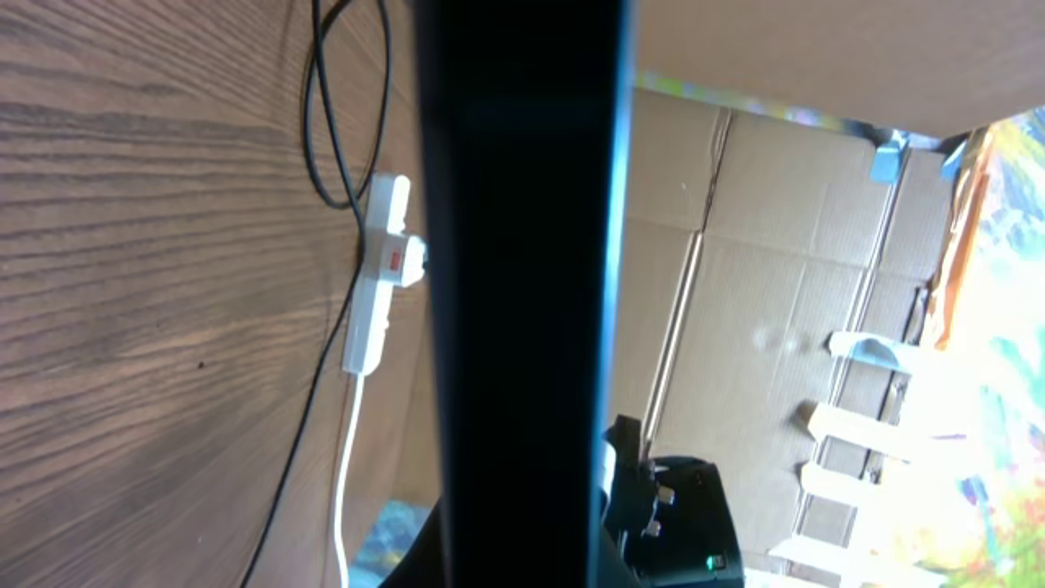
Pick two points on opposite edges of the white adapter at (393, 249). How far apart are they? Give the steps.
Physical span ≈ 20.2 cm
Edge pixels: (374, 367), (405, 177)
Apparent span = √((405 − 374)² + (367 − 177)²) = 193 px
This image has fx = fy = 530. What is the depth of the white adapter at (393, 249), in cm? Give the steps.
Depth = focal length × physical span ÷ apparent span = 530 × 20.2 ÷ 193 = 55.5 cm
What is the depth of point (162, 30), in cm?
22.0
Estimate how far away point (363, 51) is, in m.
0.43
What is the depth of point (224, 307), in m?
0.31
